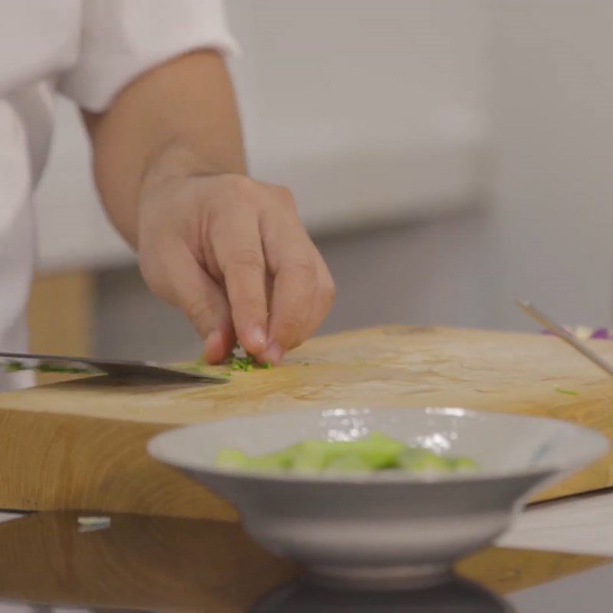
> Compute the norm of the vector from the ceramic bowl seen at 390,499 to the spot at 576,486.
around 0.445 meters
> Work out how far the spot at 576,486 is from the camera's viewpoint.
around 1.541 meters
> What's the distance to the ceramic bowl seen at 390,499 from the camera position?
around 1.120 meters
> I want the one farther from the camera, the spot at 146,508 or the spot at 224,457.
the spot at 146,508
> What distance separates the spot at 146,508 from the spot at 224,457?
around 0.326 meters
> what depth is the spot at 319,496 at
around 1.122 meters
